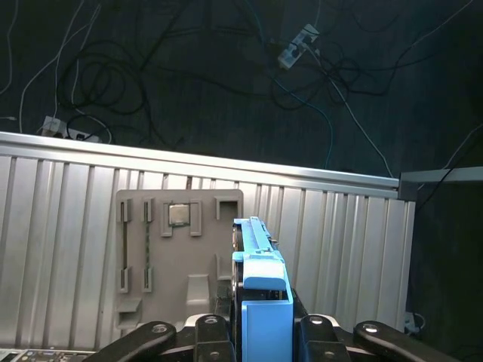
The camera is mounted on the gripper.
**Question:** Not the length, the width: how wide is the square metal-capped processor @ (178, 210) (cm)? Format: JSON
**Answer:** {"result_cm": 3.1}

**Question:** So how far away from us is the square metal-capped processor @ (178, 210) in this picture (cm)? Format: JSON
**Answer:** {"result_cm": 48.4}

